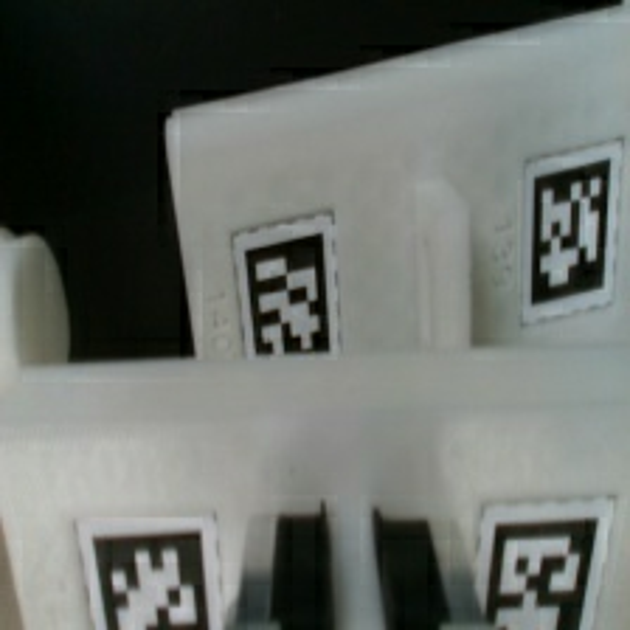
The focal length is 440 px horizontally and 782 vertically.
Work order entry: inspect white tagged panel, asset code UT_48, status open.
distance the point at (x=243, y=260) and the spot located at (x=367, y=268)
Answer:
1.3 inches
Distance of the spot located at (x=367, y=268) from the lens?
Answer:
4.5 inches
The point at (x=9, y=305) and the point at (x=91, y=220): which is further from the camera?
Answer:
the point at (x=91, y=220)
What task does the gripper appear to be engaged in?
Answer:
Approaching or handling a white, marker-tagged part
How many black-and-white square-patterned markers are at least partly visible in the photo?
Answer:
There are four such markers at least partly visible.
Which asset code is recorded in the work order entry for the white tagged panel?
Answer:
The recorded asset code is UT_48.
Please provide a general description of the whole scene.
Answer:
Pale, smooth surfaces bearing black-and-white coded markers fill most of the view, with one surface in front of another. Two dark gripper fingers extend upward from the bottom edge, and the area at the upper left is almost entirely black.
